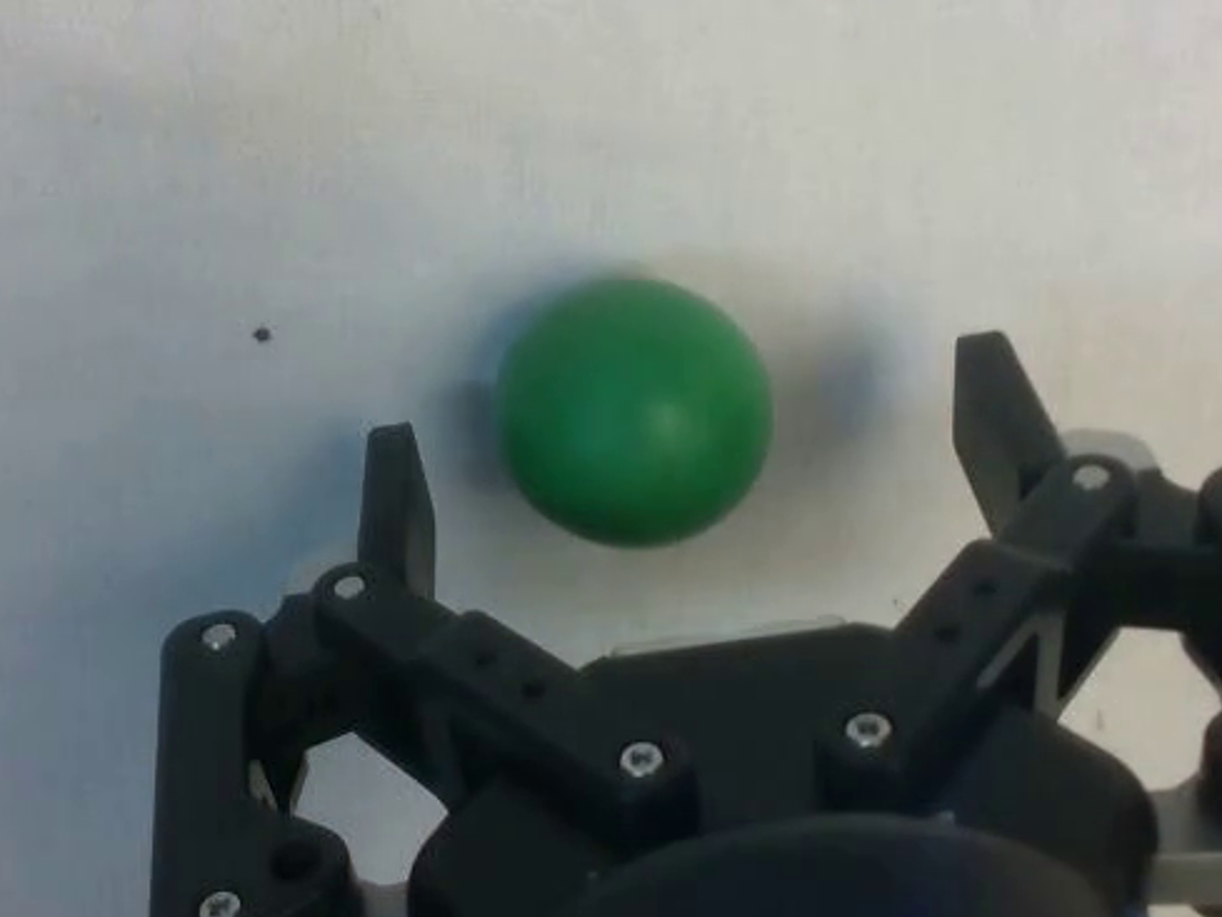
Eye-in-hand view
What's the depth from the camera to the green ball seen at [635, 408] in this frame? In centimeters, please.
Estimated at 22.6 cm.

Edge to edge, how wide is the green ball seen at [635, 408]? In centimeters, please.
Somewhere near 4.4 cm.

